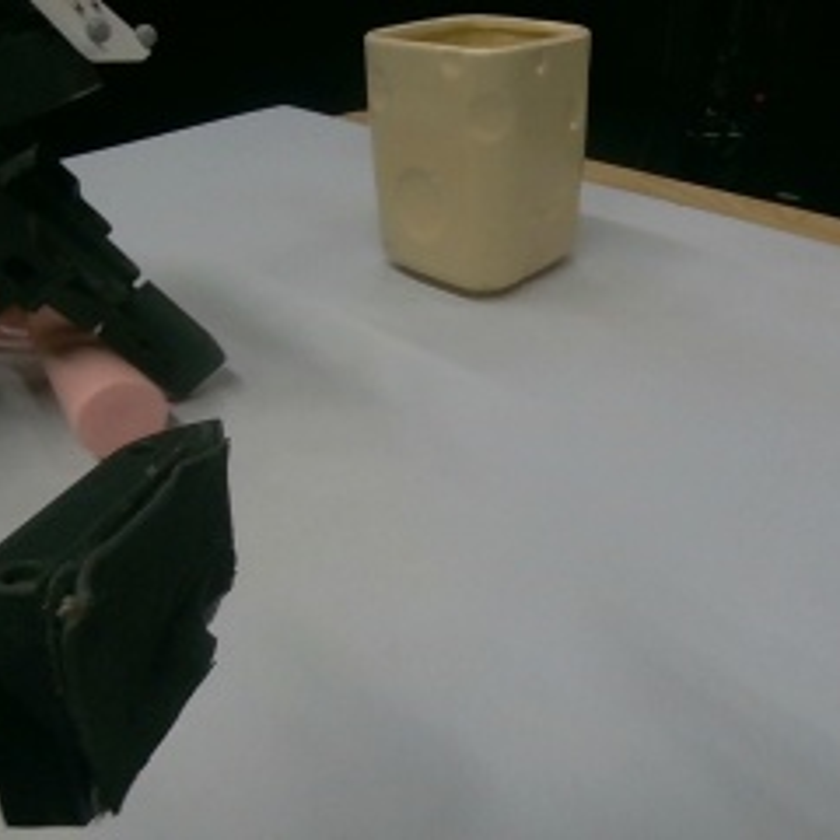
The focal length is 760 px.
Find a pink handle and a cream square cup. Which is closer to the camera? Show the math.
Pink handle: pixel (106, 400), depth ≈ 25.3 cm
Cream square cup: pixel (477, 148), depth ≈ 31.7 cm
Depths: 25.3 < 31.7
Closer: pink handle
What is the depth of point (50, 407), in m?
0.294
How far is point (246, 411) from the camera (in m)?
0.289
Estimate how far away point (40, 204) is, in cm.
25.7
